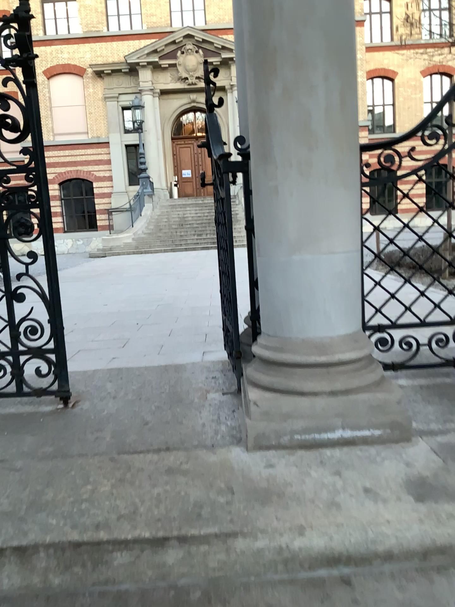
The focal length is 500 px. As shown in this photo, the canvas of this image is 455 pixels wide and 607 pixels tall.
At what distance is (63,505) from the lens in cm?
146

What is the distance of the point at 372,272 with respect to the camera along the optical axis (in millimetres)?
2307

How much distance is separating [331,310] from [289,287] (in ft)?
0.56

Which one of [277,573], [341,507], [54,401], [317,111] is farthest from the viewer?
[54,401]

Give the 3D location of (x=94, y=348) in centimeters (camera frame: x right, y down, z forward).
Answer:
(-94, 37, 361)

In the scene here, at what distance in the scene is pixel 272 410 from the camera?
1.75 meters

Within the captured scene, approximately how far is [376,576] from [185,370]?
177 cm

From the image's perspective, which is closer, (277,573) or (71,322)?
(277,573)

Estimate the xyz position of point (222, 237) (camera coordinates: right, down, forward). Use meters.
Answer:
(-0.02, -0.27, 2.29)

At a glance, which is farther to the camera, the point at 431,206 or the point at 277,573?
the point at 431,206

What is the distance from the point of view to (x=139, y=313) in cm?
456

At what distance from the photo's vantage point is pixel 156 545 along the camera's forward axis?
1.29 m

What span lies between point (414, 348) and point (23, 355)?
1.84 m

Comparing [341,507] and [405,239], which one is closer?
[341,507]

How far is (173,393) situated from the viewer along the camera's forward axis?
2406 millimetres

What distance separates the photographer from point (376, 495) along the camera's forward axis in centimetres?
140

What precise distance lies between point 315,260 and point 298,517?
82 centimetres

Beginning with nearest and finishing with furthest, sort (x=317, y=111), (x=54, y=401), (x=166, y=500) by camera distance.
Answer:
(x=166, y=500)
(x=317, y=111)
(x=54, y=401)

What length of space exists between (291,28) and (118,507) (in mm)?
1596

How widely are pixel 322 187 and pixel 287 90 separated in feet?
1.12

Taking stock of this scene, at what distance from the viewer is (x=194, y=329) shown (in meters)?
3.95

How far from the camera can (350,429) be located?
1.71m

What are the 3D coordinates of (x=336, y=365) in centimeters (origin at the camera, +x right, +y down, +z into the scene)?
(39, 24, 177)
